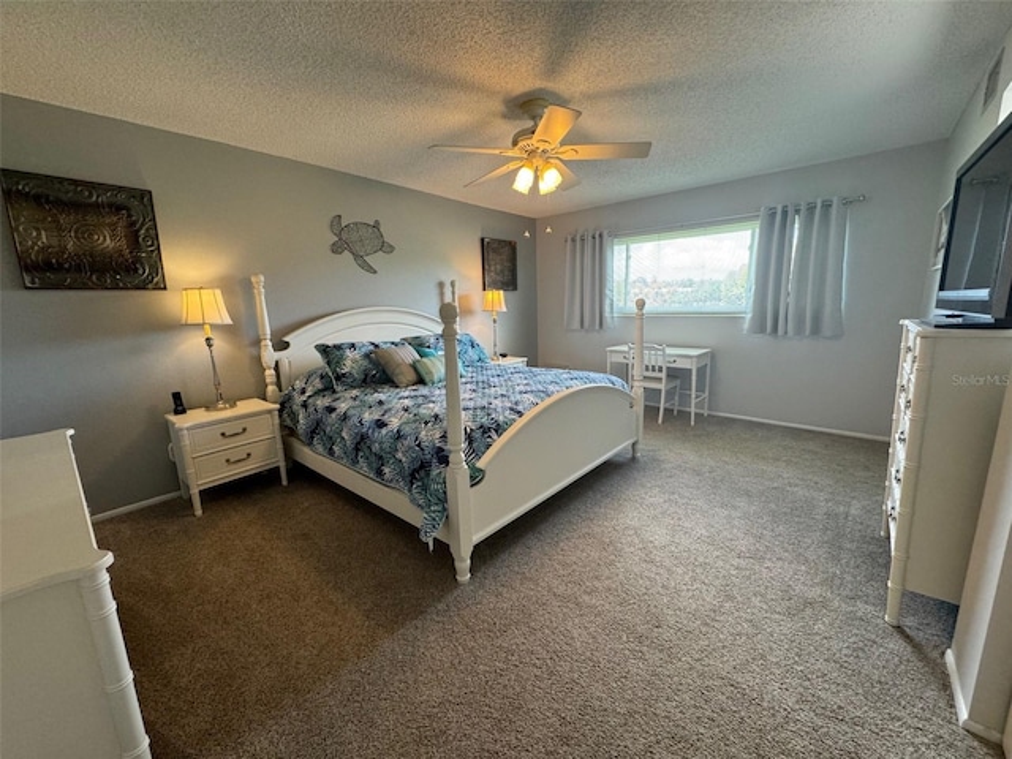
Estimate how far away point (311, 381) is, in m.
3.00
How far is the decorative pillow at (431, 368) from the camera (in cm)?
306.4
